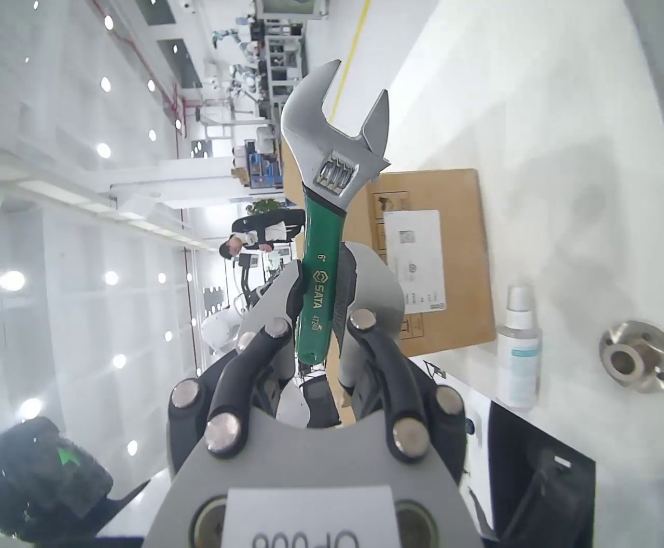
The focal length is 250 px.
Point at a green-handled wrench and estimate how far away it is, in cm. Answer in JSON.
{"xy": [335, 164], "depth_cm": 10.1}
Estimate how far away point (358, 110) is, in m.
2.32
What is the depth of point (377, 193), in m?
0.30
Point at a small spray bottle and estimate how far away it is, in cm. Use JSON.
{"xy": [520, 336], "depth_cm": 25.6}
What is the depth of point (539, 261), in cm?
25.3
